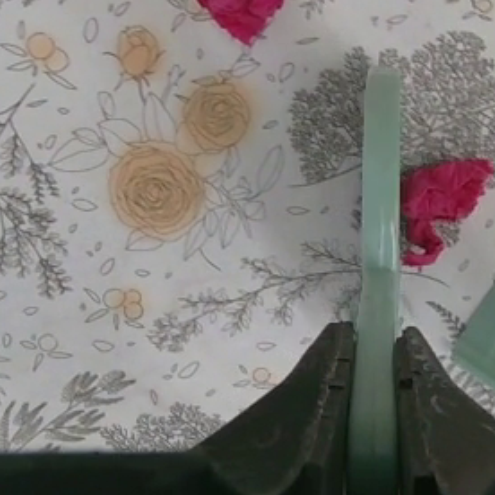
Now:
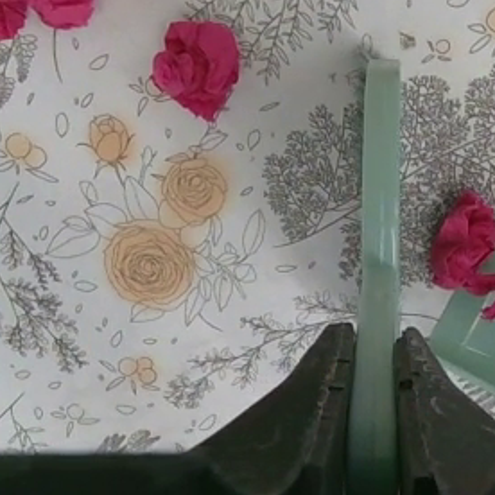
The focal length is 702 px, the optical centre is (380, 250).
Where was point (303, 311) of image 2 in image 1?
[309, 258]
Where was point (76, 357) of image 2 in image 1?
[59, 282]
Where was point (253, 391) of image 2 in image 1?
[243, 340]
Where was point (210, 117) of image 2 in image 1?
[247, 41]
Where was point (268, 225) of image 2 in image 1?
[286, 162]
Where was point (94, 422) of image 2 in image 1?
[66, 356]
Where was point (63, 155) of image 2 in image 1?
[87, 62]
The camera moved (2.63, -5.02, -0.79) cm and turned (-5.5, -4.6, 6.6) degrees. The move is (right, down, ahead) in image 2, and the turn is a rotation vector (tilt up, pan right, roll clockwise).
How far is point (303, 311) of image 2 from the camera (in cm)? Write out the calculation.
Match in image 1: (309, 258)
Lens distortion: small
Without the rotation = (309, 258) rotated by (5.5, 4.6, -6.6) degrees = (363, 196)
Disparity in y = 196 - 311 = -115 px
Pixels from centre = 196 - 250 = -54 px
Depth = (focal length * move down - pixels from centre * move ahead) / disparity = (702 * (-5.02) - (-54) * (-0.79)) / (-115) = (-3524.04 - 42.66) / (-115) = -3566.7 / (-115) = 31.0 cm
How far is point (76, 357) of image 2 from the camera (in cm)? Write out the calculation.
Match in image 1: (59, 282)
Lens distortion: small
Without the rotation = (59, 282) rotated by (5.5, 4.6, -6.6) degrees = (127, 247)
Disparity in y = 247 - 357 = -110 px
Pixels from centre = 247 - 250 = -3 px
Depth = (focal length * move down - pixels from centre * move ahead) / disparity = (702 * (-5.02) - (-3) * (-0.79)) / (-110) = (-3524.04 - 2.37) / (-110) = -3526.41 / (-110) = 32.1 cm
